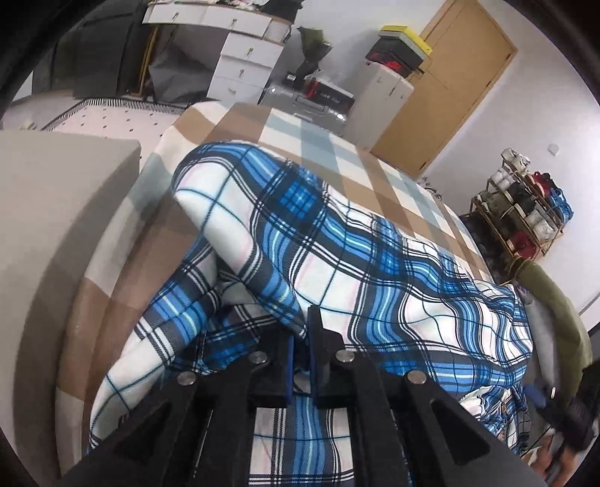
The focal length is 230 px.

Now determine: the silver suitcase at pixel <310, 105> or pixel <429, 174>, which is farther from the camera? Pixel <429, 174>
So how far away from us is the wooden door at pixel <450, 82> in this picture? 126.9 cm
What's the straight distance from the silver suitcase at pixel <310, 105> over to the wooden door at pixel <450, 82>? 150.6 cm
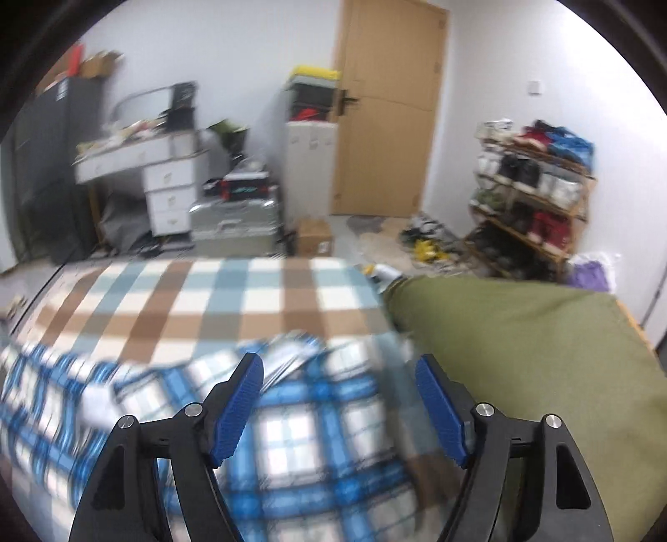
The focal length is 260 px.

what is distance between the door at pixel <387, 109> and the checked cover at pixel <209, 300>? 191.9 cm
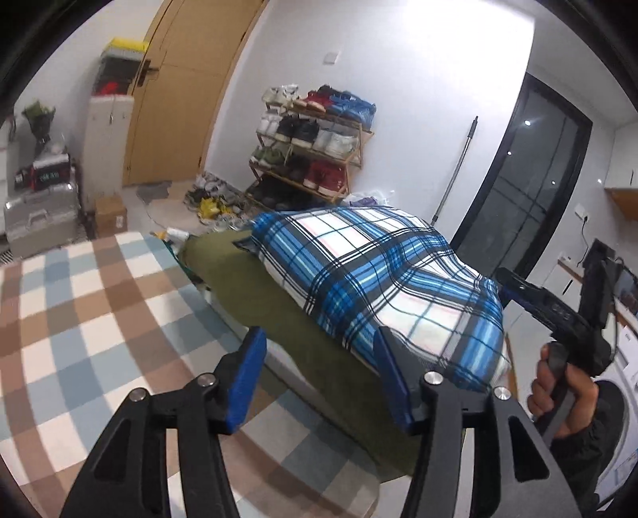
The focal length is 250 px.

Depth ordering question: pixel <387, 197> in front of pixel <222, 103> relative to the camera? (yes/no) Yes
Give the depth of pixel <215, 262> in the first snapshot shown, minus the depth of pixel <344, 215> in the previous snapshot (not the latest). -190.4 cm
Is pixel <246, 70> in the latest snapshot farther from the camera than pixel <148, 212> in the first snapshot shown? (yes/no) Yes
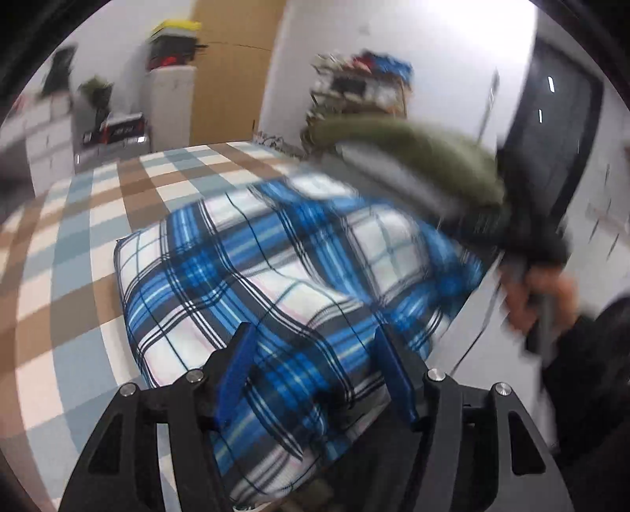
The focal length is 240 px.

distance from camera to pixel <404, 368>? 7.9 cm
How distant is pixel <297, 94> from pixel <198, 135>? 92.9 cm
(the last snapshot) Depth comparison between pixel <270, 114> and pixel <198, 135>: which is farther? Pixel <270, 114>
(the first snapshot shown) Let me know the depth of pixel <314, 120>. 104.2 cm
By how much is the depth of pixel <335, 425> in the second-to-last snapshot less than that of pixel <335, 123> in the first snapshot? 91.3 cm
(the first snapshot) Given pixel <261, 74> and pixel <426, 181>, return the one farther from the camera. Pixel <426, 181>
